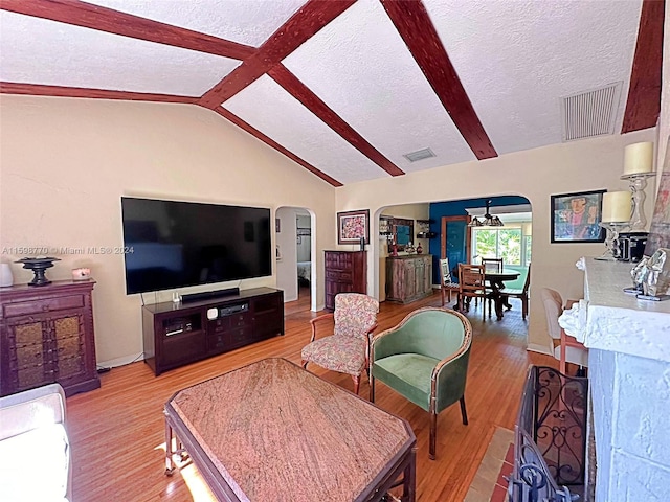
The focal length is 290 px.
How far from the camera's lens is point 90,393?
2643 millimetres

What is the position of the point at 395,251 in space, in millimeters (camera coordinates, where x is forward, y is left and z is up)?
(6605, -1386, -12)

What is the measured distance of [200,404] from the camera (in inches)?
64.8

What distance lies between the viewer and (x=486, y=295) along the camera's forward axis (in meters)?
4.99

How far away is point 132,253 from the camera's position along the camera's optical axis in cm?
313

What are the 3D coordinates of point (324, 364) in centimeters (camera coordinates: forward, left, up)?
(252, 10, -100)

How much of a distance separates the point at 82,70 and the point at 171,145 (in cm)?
117

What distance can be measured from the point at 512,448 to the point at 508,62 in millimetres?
2886

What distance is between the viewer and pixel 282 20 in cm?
224

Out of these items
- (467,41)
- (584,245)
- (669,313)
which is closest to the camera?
(669,313)

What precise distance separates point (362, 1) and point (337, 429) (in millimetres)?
2728

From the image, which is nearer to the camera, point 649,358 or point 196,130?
point 649,358

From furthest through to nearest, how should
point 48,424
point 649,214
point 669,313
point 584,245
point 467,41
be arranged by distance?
1. point 584,245
2. point 649,214
3. point 467,41
4. point 48,424
5. point 669,313

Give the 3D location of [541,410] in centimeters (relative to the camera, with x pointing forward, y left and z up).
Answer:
(204, -147, -113)

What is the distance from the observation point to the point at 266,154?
4543 mm

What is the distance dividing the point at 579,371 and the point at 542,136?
2.50 m

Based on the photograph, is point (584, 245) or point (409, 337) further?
point (584, 245)

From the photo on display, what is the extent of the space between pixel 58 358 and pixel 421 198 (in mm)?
4680

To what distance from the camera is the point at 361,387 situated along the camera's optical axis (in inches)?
107

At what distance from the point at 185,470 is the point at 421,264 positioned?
19.0 ft

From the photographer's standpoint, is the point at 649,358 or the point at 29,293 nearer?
the point at 649,358

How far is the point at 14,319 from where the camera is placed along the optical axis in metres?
2.34

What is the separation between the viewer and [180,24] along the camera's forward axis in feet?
6.73
